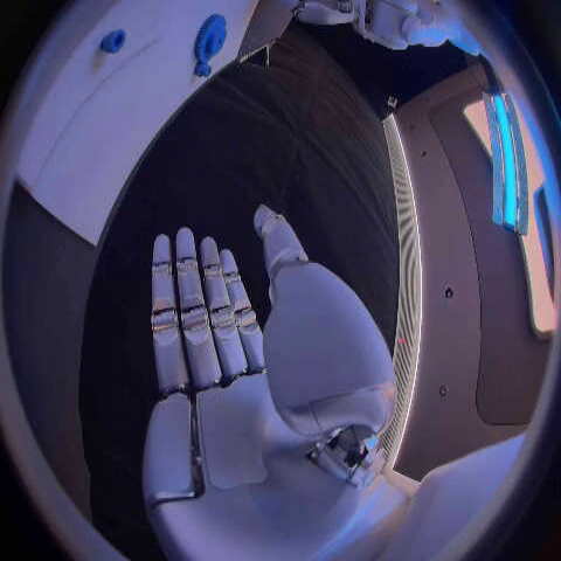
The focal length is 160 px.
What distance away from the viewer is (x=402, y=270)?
1.36 meters

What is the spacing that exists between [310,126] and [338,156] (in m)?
0.27

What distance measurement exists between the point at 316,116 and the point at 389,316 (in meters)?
1.43

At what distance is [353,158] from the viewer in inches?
40.59

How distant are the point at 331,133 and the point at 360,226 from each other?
22.76 inches

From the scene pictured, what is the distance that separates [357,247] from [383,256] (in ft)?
1.49

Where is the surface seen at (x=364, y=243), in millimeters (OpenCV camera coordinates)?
(616, -206, 1003)

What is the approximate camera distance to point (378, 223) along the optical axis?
3.787ft

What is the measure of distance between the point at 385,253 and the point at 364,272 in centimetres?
44.3

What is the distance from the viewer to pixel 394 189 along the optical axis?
153.0 cm

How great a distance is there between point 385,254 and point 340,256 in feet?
2.23

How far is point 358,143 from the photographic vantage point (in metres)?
1.12

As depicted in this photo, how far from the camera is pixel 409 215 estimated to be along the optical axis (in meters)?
1.37

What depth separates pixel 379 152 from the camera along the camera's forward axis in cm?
138.9

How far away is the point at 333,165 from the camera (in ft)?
2.89

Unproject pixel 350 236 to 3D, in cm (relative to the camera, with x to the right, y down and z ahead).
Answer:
(46.1, -22.0, 91.7)

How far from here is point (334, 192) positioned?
0.86 metres

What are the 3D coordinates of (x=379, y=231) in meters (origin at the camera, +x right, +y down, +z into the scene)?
(0.872, -0.329, 1.152)
